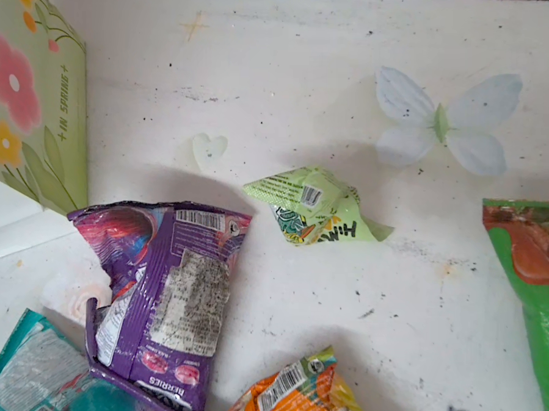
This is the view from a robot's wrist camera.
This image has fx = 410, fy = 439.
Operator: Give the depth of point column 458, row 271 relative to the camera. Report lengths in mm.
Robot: 276 mm.
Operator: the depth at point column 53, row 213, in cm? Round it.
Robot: 32 cm.
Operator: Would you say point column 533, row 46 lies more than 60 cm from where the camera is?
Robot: No.
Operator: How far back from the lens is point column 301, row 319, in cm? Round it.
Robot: 29 cm.
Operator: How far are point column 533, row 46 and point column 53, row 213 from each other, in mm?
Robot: 389 mm.
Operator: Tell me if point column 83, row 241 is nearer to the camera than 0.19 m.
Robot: No.
